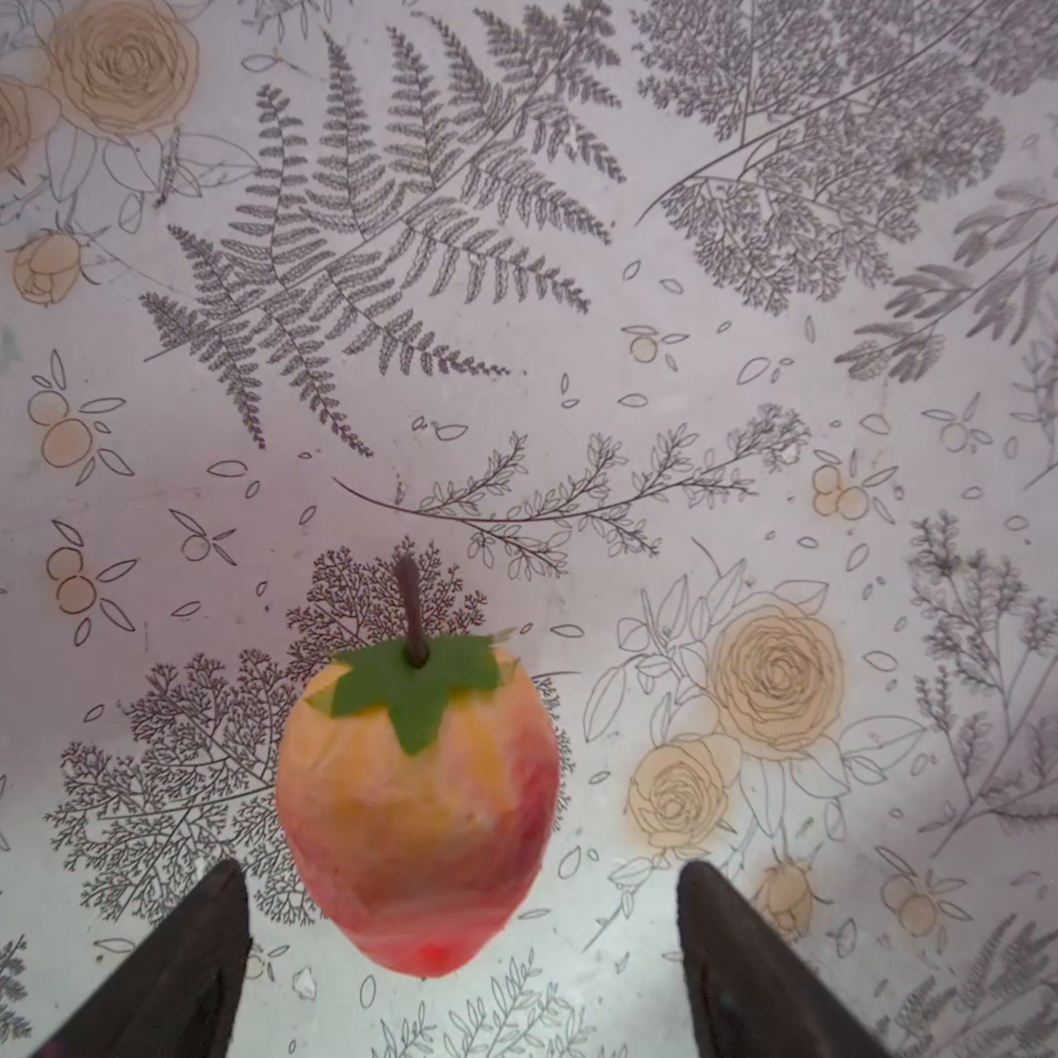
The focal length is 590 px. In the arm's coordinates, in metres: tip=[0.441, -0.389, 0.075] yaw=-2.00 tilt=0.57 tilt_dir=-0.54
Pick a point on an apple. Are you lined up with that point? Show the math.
Apple: at (414, 806)
Spot straight below the gripper: (464, 847)
Offset right in the image: about -0.009 m
Offset up in the image: about 0.008 m
Image right, in the arm's axes = (cos(yaw), sin(yaw)) = (cos(-2.00), sin(-2.00)) = (-0.416, -0.909)
Image up, in the arm's axes = (-sin(yaw), cos(yaw)) = (0.909, -0.416)
Move = offset right * image right + offset up * image up = -0.009 * (-0.416, -0.909) + 0.008 * (0.909, -0.416) = (0.011, 0.005) m
Goal = tip + move = (0.441, -0.389) + (0.011, 0.005) = (0.452, -0.384) m
Length of the move = sqrt(0.011^2 + 0.005^2) = 0.012 m
Lined up (within 0.02 m)? 0.012 < 0.02, so yes
